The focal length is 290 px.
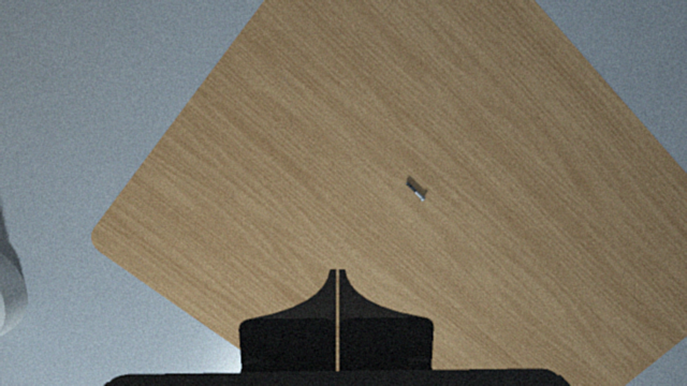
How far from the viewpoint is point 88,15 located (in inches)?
7.98

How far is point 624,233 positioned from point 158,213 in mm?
380

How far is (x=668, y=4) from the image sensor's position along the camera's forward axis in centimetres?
20.8

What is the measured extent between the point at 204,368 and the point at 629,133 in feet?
1.32

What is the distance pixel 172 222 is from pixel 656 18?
15.35 inches

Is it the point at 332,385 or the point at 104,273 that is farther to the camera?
the point at 104,273

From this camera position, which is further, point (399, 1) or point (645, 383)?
point (645, 383)

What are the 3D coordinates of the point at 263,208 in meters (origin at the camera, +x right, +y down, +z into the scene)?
(-0.064, 0.012, 0.234)

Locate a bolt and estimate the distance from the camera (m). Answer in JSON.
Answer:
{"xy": [415, 191], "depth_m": 0.229}

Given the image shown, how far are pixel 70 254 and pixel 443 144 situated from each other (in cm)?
31.2

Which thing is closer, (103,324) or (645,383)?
(103,324)

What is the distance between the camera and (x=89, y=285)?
0.804ft

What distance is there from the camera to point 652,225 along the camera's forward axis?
0.795 ft

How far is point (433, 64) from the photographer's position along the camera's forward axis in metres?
0.21

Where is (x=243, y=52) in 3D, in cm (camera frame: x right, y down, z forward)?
(-7.1, -10.1, 20.9)

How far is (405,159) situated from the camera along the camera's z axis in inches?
8.95

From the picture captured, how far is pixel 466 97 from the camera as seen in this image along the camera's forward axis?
21.8 cm

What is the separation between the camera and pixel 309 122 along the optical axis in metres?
0.22
